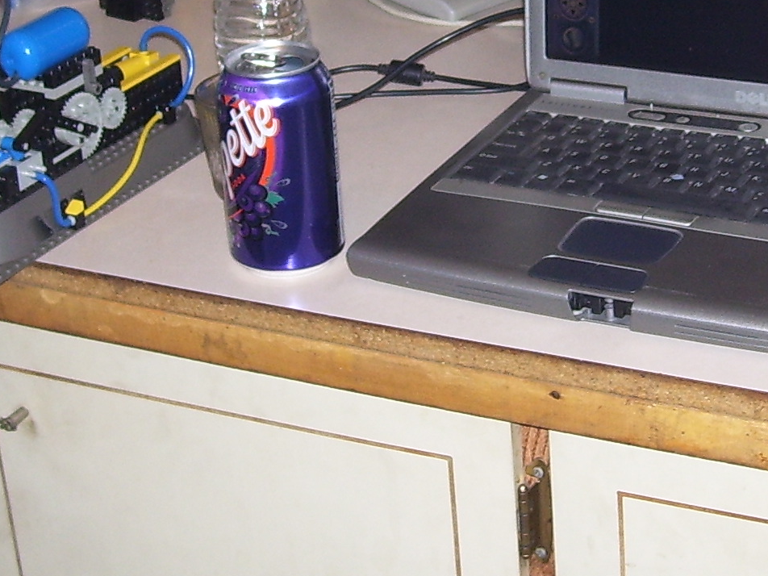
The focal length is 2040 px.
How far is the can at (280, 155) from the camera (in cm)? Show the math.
Opposite edges: (270, 40), (287, 271)
True span ≈ 13.2 cm
Span in the image = √((287 − 270)² + (271 − 40)²) = 232 px
Depth = focal length × true span / span in the image = 2040 × 13.2 / 232 = 116.1 cm
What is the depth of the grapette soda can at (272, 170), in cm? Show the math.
Opposite edges: (269, 40), (286, 272)
True span ≈ 13.2 cm
Span in the image = √((286 − 269)² + (272 − 40)²) = 233 px
Depth = focal length × true span / span in the image = 2040 × 13.2 / 233 = 115.6 cm
